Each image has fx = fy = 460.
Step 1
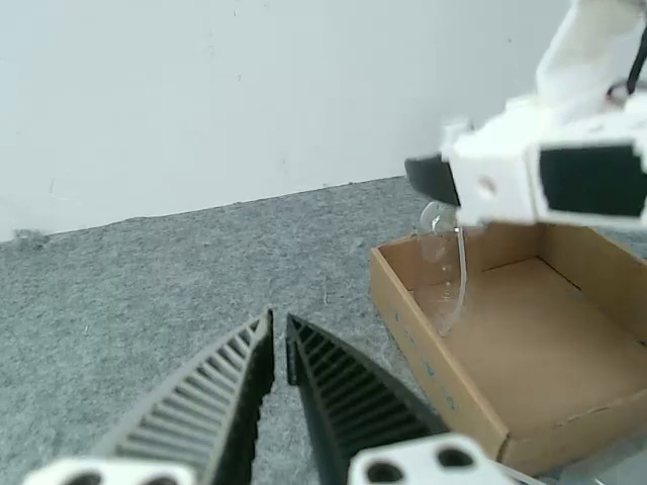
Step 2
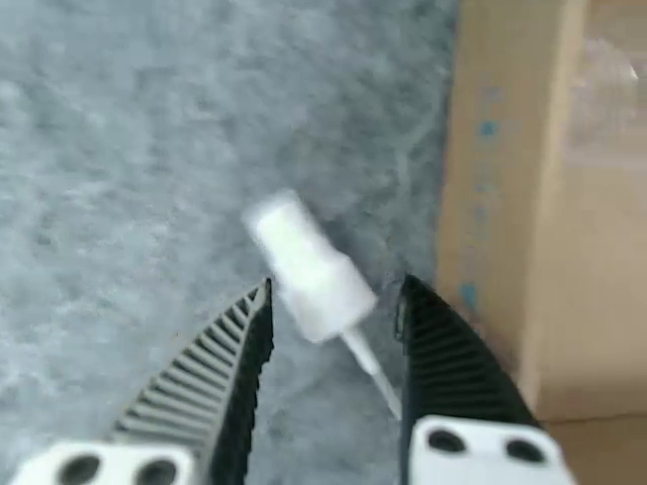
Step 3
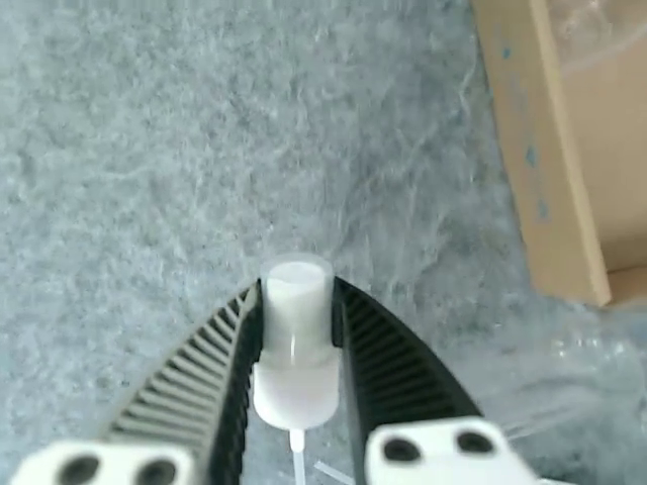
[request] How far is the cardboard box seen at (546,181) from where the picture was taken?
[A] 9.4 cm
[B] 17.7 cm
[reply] B
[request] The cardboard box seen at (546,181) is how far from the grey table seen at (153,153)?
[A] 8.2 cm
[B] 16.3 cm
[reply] B
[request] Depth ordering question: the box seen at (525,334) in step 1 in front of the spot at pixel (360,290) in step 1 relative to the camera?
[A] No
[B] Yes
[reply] B
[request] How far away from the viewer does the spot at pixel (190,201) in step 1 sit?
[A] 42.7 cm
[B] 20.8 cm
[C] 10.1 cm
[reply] A
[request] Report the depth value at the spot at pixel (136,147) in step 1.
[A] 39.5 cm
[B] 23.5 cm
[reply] A
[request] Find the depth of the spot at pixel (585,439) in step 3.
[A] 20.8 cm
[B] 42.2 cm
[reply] A
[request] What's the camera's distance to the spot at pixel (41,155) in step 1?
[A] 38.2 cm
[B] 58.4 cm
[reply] A
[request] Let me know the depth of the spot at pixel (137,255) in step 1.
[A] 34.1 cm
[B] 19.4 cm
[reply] A
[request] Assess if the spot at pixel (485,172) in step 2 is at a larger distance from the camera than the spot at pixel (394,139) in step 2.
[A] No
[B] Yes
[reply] A
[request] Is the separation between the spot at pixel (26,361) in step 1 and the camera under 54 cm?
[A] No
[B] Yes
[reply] B
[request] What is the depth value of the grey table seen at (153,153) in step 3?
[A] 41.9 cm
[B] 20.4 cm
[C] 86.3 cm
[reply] B
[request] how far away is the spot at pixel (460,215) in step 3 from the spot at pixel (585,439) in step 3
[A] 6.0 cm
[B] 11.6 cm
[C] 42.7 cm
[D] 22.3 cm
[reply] B
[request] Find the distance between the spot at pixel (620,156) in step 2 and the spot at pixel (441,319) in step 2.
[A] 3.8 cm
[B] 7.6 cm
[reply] B
